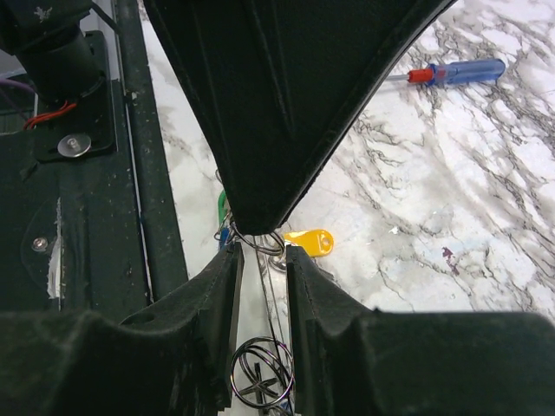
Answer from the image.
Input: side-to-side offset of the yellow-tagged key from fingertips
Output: Just about 3.6 centimeters right.
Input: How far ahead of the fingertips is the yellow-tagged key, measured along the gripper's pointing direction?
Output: The yellow-tagged key is 7.7 centimeters ahead.
